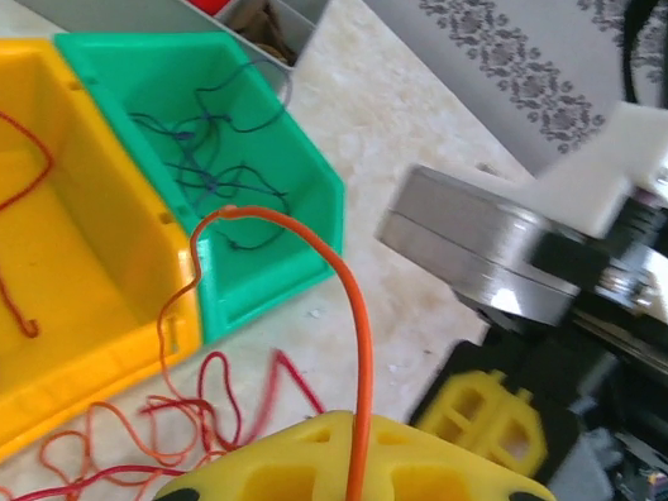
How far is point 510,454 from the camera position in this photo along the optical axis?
0.480 ft

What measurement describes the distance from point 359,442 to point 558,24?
67.1 cm

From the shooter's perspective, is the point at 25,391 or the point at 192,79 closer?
the point at 25,391

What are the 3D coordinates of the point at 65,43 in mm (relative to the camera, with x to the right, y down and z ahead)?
(-144, -111, 271)

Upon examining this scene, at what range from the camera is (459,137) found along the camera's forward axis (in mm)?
620

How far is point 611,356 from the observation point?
0.457ft

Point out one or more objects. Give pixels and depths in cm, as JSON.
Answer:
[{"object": "green plastic bin", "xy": [270, 272], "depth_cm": 30.2}, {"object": "open yellow plastic bin", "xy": [55, 380], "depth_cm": 21.5}]

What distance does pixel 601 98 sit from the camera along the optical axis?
614 mm

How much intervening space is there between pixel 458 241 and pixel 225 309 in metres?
0.189

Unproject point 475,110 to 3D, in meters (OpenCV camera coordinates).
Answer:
(0.202, -0.199, 0.706)

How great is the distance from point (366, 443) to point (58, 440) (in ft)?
0.750

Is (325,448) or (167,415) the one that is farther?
(167,415)

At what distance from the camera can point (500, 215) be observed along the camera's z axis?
0.106m

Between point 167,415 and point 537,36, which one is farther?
point 537,36

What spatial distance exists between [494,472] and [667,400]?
0.109 m

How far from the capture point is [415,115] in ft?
1.940

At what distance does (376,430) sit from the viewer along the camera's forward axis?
8.3 cm

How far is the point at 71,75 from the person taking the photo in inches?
10.40
